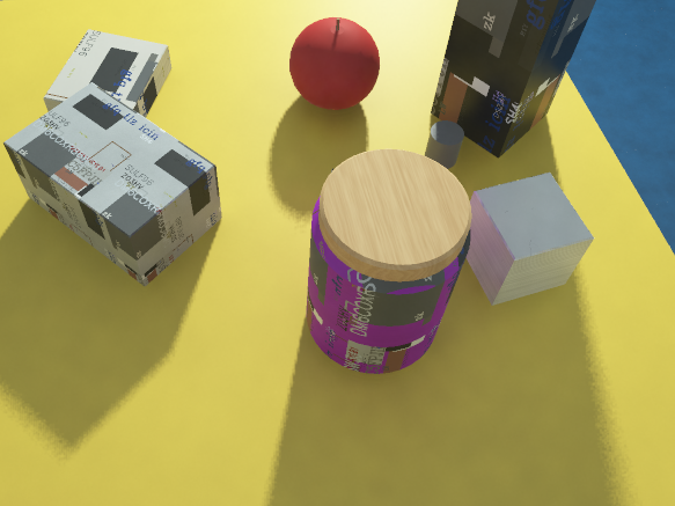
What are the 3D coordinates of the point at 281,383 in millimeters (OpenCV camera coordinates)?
(-36, 84, 453)

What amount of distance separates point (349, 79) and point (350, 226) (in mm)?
213

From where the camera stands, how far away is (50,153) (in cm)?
47.0

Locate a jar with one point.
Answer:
(384, 258)

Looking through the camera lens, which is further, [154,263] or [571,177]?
[571,177]

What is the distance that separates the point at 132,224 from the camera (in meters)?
0.442

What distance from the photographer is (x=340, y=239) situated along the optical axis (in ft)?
1.198

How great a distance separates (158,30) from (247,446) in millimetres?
394

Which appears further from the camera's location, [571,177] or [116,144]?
[571,177]

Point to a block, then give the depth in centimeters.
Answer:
(525, 237), 45.8 centimeters

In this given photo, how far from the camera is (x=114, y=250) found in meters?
0.475

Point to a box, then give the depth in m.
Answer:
(117, 181), 0.460 m

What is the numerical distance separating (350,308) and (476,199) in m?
0.137

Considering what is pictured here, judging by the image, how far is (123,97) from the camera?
55.0 centimetres

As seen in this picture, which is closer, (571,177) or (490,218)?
(490,218)

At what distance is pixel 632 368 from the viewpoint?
0.476 metres

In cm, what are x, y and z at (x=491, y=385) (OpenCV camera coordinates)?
(10.1, 8.6, 46.2)

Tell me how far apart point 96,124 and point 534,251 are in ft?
1.006

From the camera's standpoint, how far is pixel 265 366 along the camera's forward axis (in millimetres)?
459

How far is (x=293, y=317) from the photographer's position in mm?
480
